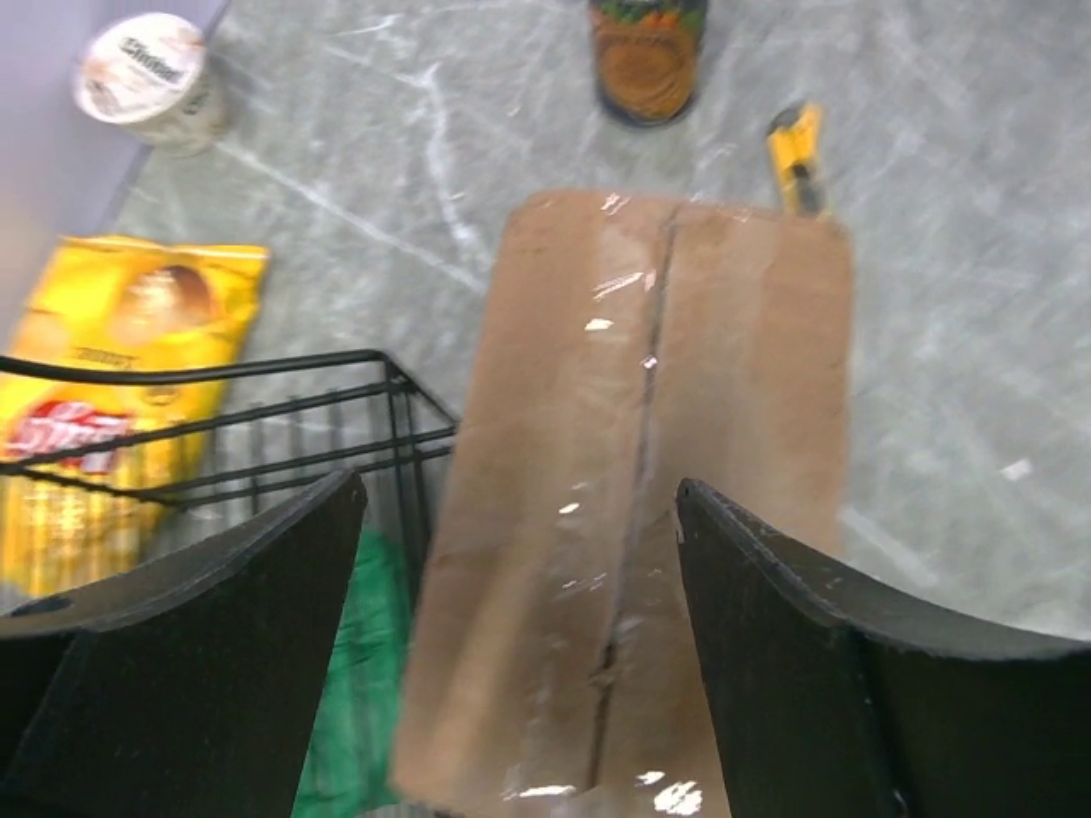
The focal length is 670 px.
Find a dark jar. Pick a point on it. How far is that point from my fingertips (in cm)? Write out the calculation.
Where the fingertips would meet: pixel (516, 492), depth ≈ 14.9 cm
Dark jar: pixel (646, 62), depth ≈ 39.9 cm
Forward = object depth - fingertip depth = 39.9 - 14.9 = 25.0 cm
Right of the fingertips ≈ 6.8 cm
Down from the fingertips ≈ -22.9 cm
Distance = sqrt(forward^2 + right^2 + down^2) = sqrt(25.0^2 + 6.8^2 + (-22.9)^2) = 34.6 cm
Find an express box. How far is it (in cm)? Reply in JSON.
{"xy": [682, 426], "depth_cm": 17.2}
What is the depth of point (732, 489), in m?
0.168
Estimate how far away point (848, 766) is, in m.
0.068
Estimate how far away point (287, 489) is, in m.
0.420
